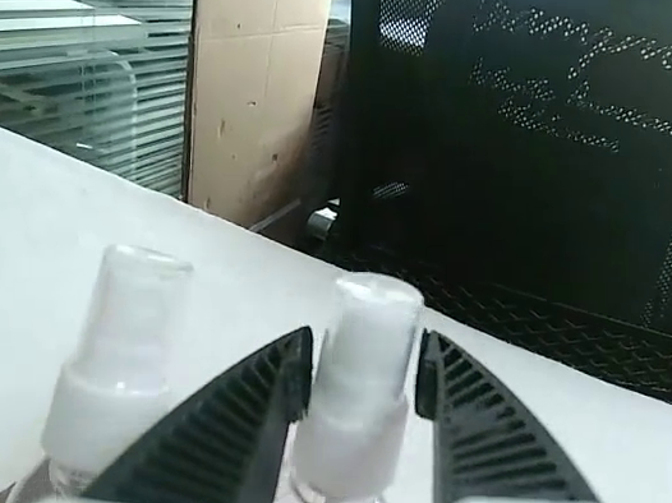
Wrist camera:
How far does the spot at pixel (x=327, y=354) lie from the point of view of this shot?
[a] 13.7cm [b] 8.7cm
a

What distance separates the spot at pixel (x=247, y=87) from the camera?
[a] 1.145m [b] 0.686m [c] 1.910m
a

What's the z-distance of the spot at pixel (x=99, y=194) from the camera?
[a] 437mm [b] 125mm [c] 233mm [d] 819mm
a

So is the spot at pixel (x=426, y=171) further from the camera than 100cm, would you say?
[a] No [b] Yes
a

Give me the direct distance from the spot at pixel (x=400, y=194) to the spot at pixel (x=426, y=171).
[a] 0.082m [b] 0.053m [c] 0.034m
c

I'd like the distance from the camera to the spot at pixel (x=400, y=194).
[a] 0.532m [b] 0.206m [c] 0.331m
a

